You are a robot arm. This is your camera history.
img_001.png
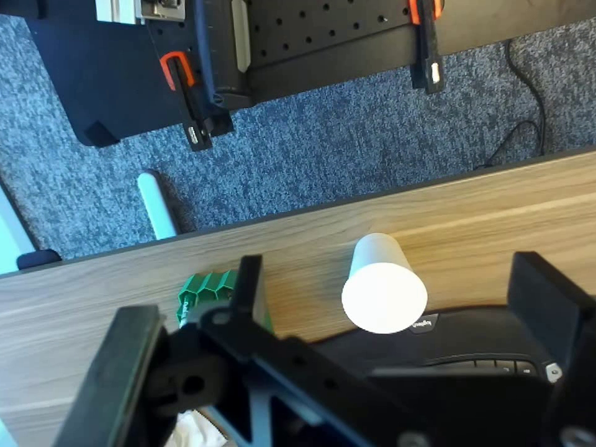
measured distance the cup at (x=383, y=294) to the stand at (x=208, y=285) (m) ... 0.23
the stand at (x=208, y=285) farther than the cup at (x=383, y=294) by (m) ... 0.11
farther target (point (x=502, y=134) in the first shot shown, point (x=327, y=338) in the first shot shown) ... point (x=502, y=134) in the first shot shown
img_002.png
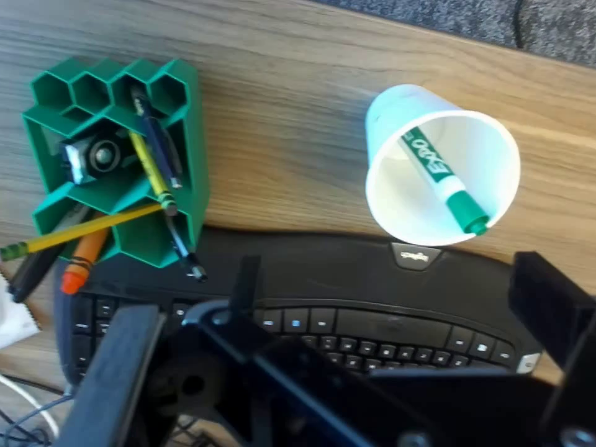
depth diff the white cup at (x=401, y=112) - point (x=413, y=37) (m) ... -0.05
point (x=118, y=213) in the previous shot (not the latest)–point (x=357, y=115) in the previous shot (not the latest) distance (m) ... 0.79
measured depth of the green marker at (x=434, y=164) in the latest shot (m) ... 0.26
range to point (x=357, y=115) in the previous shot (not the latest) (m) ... 1.27
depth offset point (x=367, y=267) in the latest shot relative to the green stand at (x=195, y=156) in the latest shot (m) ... 0.09
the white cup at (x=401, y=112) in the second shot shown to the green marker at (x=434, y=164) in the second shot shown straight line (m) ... 0.04
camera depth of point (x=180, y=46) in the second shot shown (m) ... 0.33
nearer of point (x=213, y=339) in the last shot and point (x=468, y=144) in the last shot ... point (x=213, y=339) in the last shot
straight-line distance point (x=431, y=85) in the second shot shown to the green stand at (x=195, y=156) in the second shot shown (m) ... 0.18
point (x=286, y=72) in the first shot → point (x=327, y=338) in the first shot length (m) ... 0.36
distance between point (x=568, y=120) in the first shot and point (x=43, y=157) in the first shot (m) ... 1.52
